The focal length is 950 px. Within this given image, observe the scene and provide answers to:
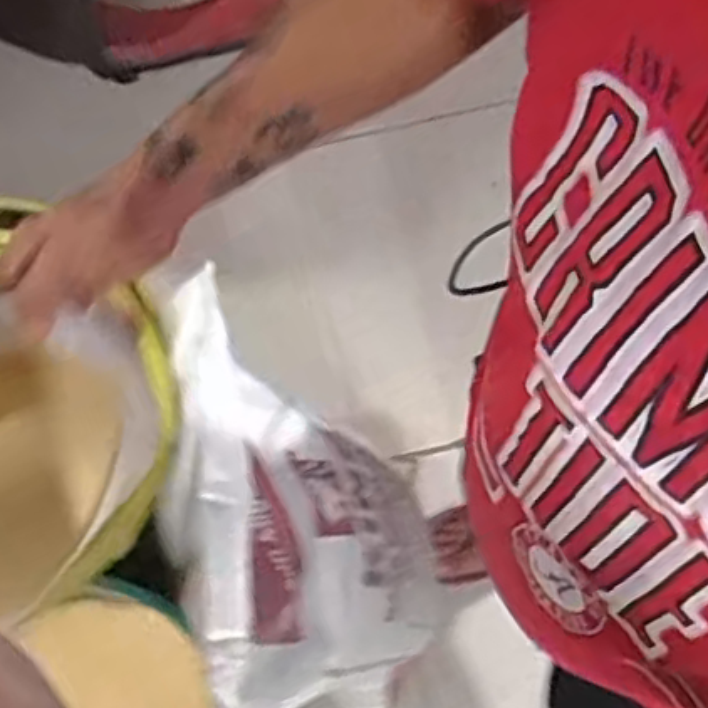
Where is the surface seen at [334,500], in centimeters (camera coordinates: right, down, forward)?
(-2.1, 16.2, 104.2)

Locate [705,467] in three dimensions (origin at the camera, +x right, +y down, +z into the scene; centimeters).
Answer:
(12.0, 3.9, 31.9)

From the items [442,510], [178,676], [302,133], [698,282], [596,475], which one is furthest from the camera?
[442,510]

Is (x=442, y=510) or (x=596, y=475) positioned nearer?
(x=596, y=475)

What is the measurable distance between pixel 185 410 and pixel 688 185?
0.716 meters

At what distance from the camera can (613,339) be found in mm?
330

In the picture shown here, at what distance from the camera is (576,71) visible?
1.117ft

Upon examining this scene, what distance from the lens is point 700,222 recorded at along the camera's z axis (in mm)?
294

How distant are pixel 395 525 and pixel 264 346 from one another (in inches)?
16.91

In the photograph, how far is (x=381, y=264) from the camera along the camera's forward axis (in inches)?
60.71

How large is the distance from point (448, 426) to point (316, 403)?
220 mm

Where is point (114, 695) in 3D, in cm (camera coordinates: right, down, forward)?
(-28.7, 41.1, 113.0)

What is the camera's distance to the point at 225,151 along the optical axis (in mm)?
581

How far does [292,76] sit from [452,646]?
1025 mm

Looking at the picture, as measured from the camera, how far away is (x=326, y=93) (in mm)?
569

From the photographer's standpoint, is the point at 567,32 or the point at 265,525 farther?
the point at 265,525

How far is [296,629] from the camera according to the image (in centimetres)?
92.9

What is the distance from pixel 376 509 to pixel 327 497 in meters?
0.091

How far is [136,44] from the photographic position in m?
1.624

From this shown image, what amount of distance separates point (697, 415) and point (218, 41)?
1.517 meters

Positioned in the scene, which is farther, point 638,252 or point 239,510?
point 239,510

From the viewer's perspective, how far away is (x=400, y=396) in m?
1.509

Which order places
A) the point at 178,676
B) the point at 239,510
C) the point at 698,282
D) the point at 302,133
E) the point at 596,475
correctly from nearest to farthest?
the point at 698,282 → the point at 596,475 → the point at 302,133 → the point at 239,510 → the point at 178,676
